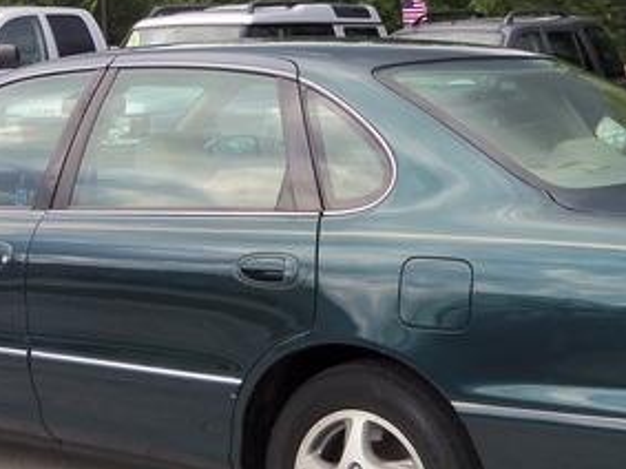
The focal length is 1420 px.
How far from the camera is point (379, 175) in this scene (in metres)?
4.05

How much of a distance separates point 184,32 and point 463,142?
33.9 feet

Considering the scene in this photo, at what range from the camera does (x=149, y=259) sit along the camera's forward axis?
433 cm

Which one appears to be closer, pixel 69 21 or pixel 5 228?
pixel 5 228

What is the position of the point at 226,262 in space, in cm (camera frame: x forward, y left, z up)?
(416, 25, -8)

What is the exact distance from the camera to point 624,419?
11.4 feet

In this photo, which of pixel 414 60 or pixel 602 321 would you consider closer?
pixel 602 321

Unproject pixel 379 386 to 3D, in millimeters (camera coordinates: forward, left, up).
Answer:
(3873, -182, -415)

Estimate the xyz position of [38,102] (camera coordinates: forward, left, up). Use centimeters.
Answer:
(497, 96, 46)

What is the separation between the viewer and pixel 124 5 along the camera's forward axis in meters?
32.2

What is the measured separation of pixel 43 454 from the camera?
5.64 m

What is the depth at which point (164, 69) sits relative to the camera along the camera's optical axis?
4.68 m

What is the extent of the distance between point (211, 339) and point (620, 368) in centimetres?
126

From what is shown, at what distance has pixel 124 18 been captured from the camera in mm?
32287

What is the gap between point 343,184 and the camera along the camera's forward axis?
4100 millimetres

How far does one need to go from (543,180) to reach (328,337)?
0.73 meters

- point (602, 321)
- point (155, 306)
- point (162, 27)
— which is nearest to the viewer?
point (602, 321)

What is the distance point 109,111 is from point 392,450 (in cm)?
154

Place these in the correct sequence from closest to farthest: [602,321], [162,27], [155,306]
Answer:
[602,321] < [155,306] < [162,27]

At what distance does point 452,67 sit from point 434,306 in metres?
1.04

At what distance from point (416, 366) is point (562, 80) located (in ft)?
4.67

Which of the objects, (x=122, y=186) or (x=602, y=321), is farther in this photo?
(x=122, y=186)

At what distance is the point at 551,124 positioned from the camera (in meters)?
4.32
